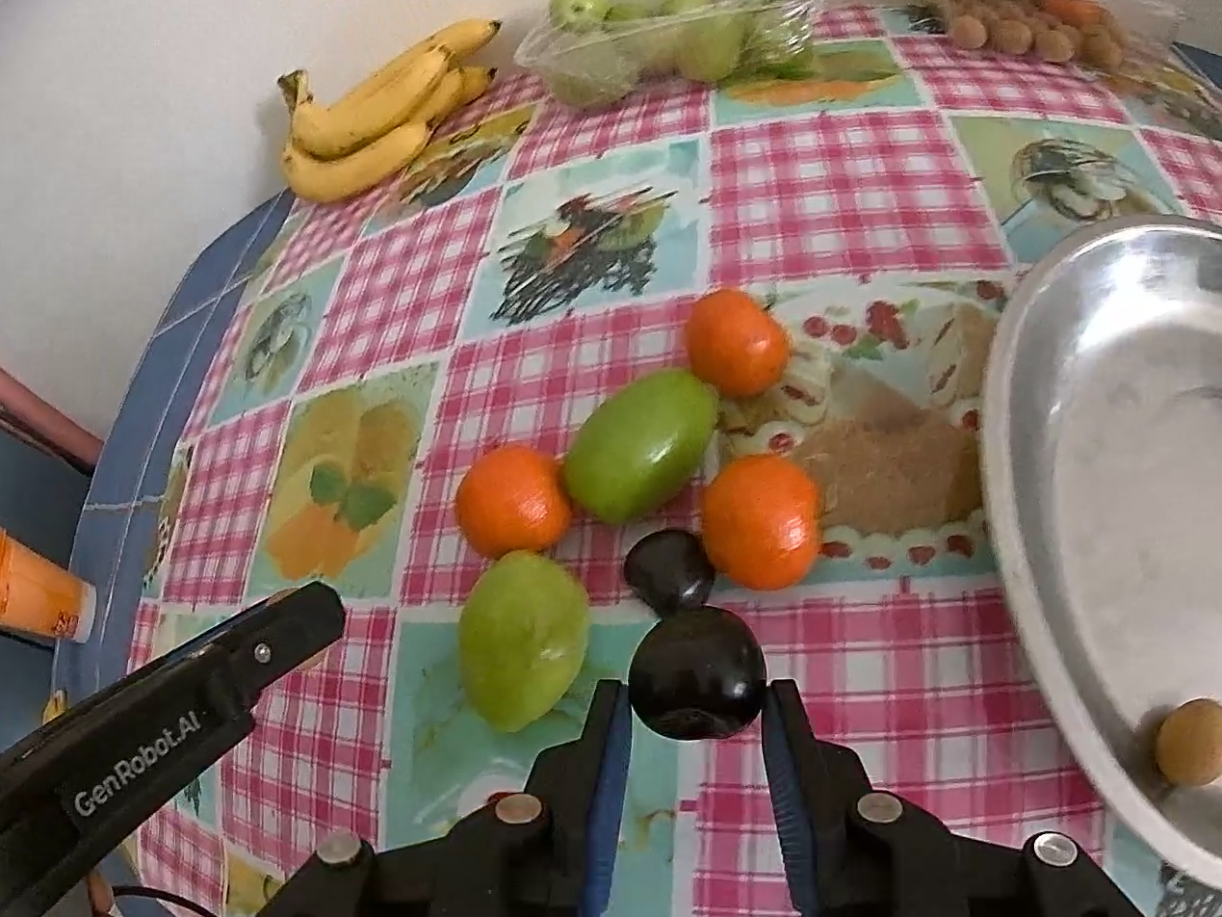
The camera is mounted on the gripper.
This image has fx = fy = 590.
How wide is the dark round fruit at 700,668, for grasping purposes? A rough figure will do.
28 millimetres.
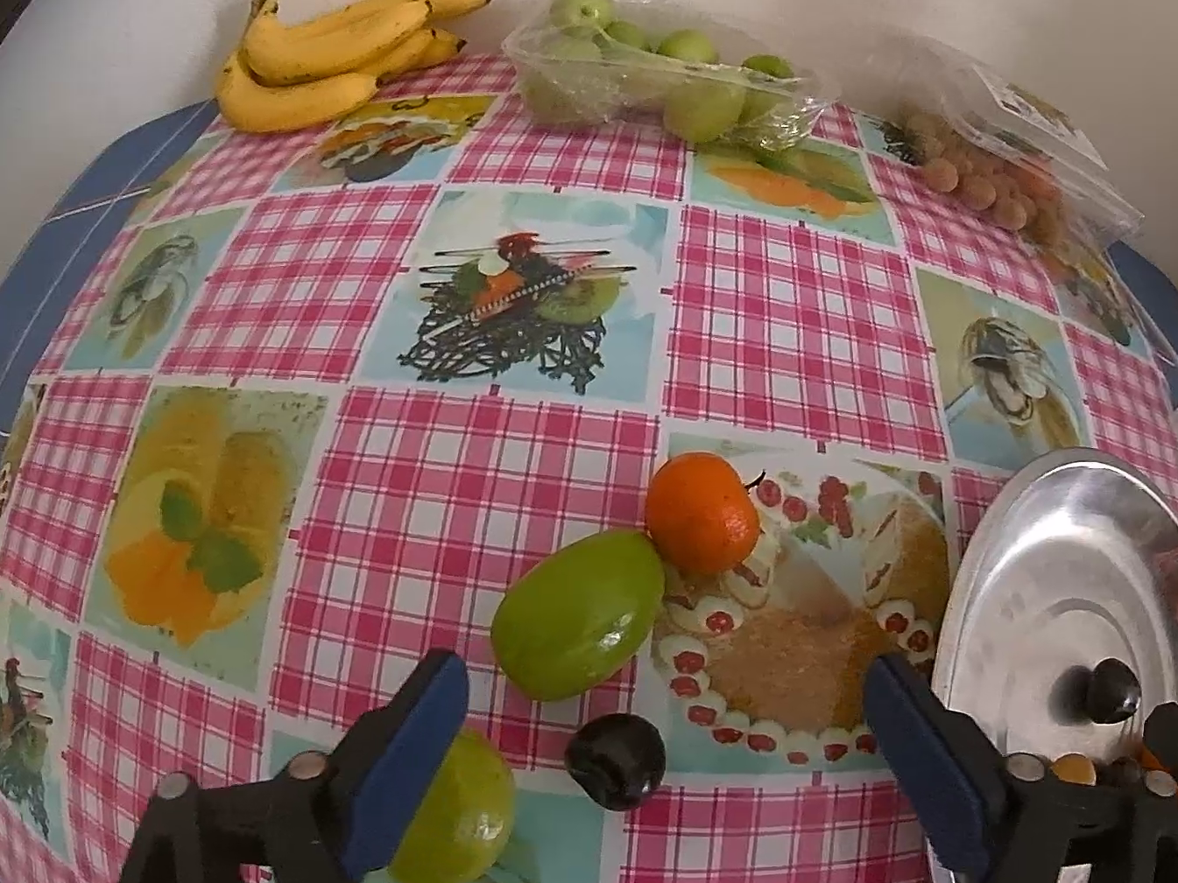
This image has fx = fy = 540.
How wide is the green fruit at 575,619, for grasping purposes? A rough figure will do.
34 millimetres.
